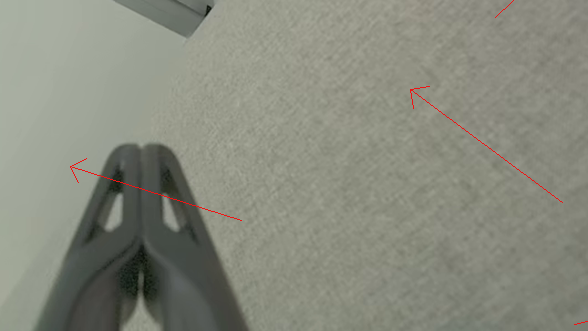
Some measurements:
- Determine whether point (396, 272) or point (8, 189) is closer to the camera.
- Comparing point (396, 272) with point (8, 189), the nearer to the camera is point (396, 272).
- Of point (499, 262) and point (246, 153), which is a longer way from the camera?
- Seen from the camera, of point (499, 262) and point (246, 153) the further one is point (246, 153).
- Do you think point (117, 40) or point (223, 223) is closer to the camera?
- Of point (117, 40) and point (223, 223), the lower depth value goes to point (223, 223).
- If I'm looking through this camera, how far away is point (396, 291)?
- From the lens, point (396, 291) is about 18 centimetres away.
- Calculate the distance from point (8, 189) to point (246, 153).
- The Euclidean distance from point (8, 189) to point (246, 153) measures 65 centimetres.
